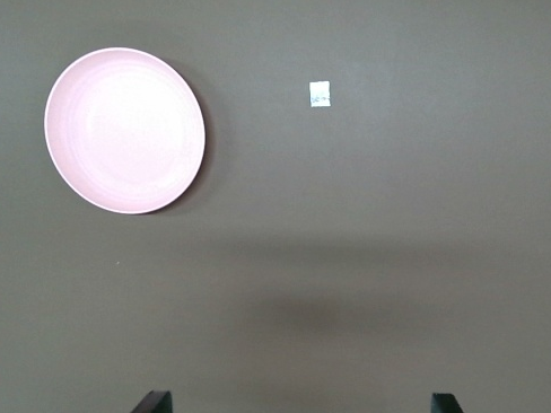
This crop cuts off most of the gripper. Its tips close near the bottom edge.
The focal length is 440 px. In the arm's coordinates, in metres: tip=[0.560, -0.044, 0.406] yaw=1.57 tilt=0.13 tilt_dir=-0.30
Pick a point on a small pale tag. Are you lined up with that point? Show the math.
Small pale tag: pixel (320, 95)
Spot straight below the gripper: (335, 217)
Error right in the picture ≈ -0.018 m
Error up in the picture ≈ 0.154 m
Picture right, in the arm's axes = (cos(yaw), sin(yaw)) = (cos(1.57), sin(1.57)) = (0.001, 1.000)
Picture up, in the arm's axes = (-sin(yaw), cos(yaw)) = (-1.000, 0.001)
Move = error right · picture right + error up · picture up = -0.018 · (0.001, 1.000) + 0.154 · (-1.000, 0.001) = (-0.154, -0.018) m
Goal = tip + move = (0.560, -0.044) + (-0.154, -0.018) = (0.406, -0.062) m
Distance to move = √((-0.154)² + (-0.018)²) = 0.155 m
Lined up (within 0.02 m)? 0.155 ≥ 0.02, so no
